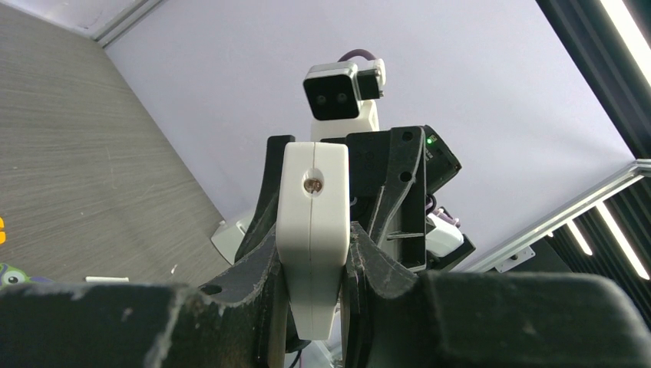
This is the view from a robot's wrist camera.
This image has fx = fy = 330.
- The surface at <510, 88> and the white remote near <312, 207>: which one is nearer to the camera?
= white remote near <312, 207>
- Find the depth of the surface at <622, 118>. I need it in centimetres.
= 211.6
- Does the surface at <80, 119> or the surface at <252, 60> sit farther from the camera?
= surface at <252, 60>
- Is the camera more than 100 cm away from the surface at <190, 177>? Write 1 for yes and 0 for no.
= 0
